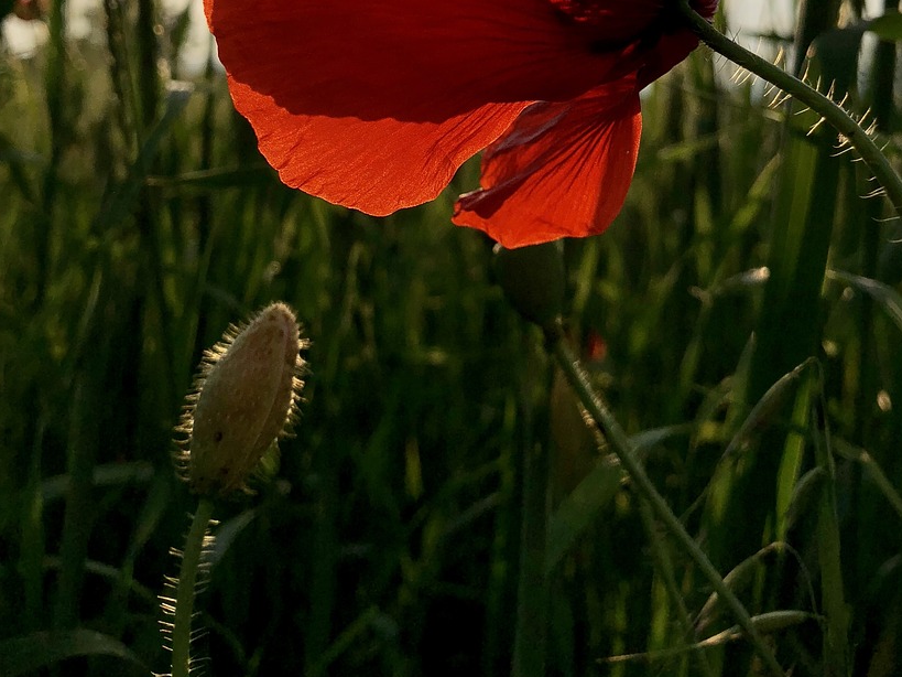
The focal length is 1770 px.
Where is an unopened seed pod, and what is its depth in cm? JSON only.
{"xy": [243, 401], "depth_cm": 17.8}
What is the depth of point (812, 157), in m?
0.213
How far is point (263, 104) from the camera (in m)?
0.175
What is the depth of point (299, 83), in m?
0.172
